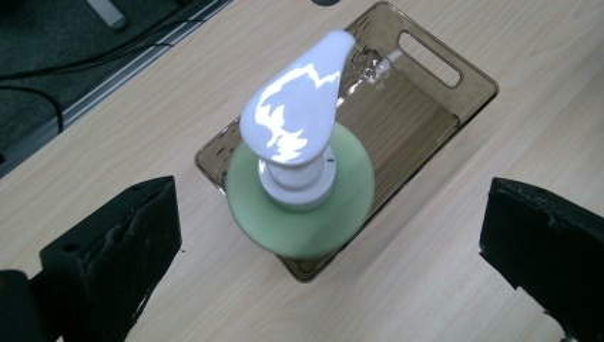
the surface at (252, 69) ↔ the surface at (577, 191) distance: 40.4 cm
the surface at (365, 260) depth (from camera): 32.6 cm
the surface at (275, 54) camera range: 40.6 cm
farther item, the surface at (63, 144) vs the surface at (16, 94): the surface at (16, 94)
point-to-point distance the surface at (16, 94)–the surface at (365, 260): 140.0 cm
